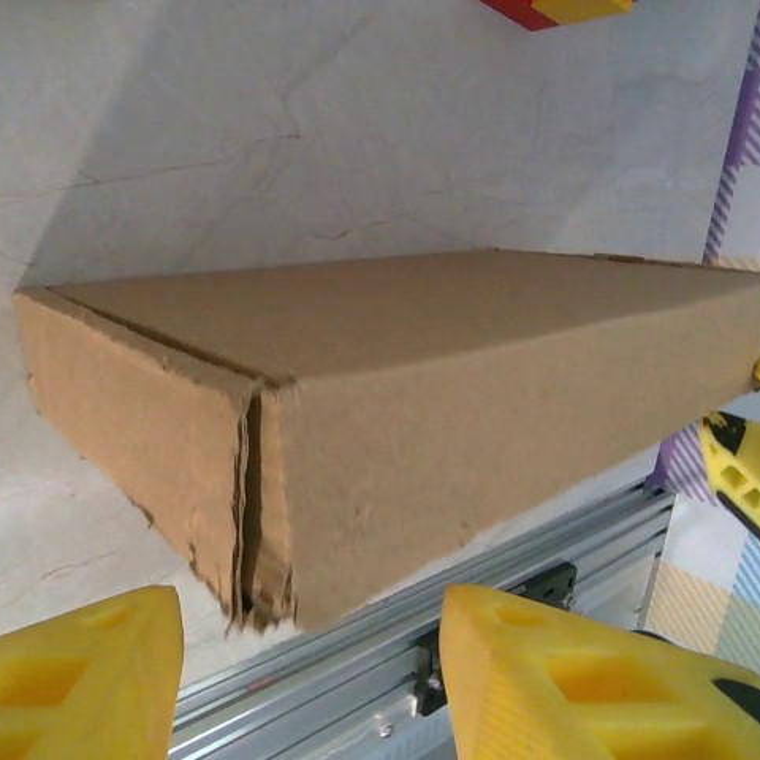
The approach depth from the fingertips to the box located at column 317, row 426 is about 30 millimetres.
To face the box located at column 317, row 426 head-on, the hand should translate 1 millimetre right and 15 millimetres up.
